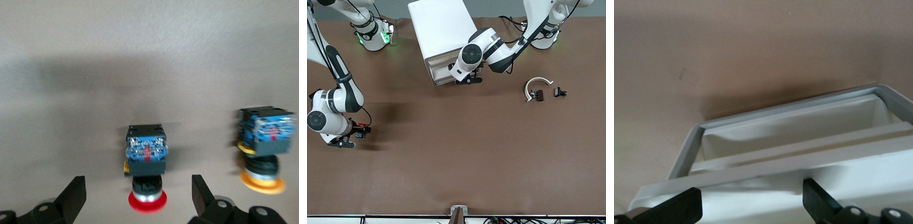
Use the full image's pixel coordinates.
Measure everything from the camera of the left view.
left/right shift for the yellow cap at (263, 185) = Right 5 inches
